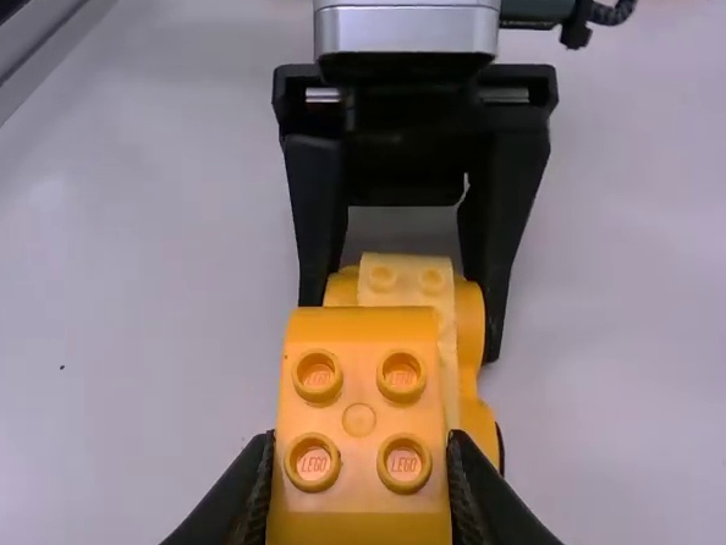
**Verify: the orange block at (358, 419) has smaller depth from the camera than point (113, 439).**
yes

